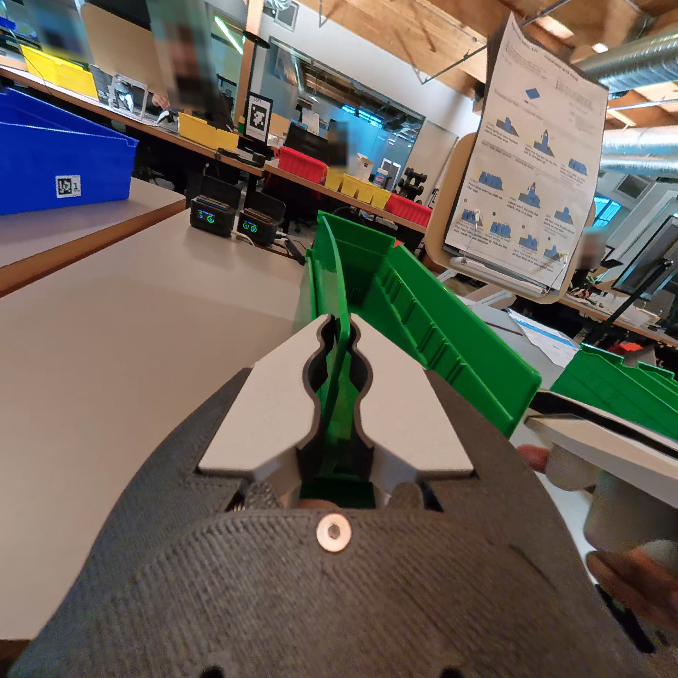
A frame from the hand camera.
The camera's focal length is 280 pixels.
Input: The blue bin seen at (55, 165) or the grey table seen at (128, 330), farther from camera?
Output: blue bin
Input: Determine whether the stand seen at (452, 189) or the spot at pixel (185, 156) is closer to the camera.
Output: stand seen at (452, 189)
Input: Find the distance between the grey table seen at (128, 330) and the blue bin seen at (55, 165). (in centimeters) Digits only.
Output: 29.7
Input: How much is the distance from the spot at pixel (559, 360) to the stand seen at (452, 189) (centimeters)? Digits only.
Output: 52.6
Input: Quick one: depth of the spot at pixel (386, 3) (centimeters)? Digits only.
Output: 475.9
